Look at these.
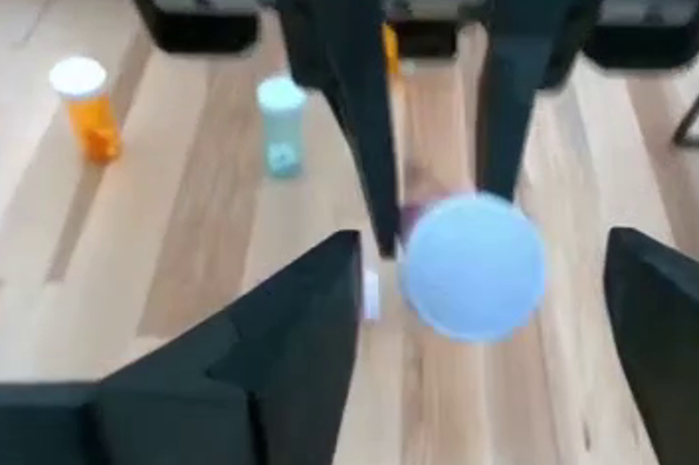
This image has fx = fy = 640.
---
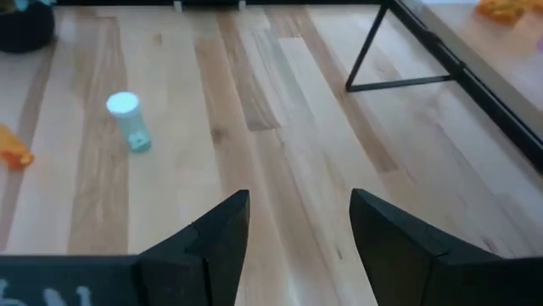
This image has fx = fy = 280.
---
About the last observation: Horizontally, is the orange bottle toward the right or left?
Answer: left
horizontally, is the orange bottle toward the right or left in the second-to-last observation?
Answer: left
